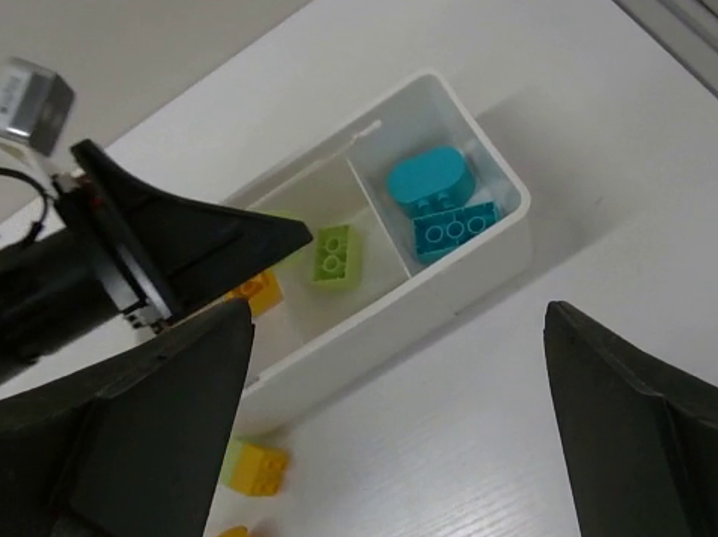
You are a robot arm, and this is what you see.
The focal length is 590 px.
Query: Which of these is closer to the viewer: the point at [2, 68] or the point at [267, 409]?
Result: That's the point at [2, 68].
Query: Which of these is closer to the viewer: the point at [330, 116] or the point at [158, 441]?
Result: That's the point at [158, 441].
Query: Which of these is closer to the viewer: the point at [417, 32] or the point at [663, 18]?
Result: That's the point at [663, 18].
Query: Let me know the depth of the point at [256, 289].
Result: I'd say 49.0 centimeters.
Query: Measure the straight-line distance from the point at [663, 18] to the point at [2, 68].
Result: Roughly 45.9 centimeters in a straight line.
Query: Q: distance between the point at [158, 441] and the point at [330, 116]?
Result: Approximately 48.0 centimeters.
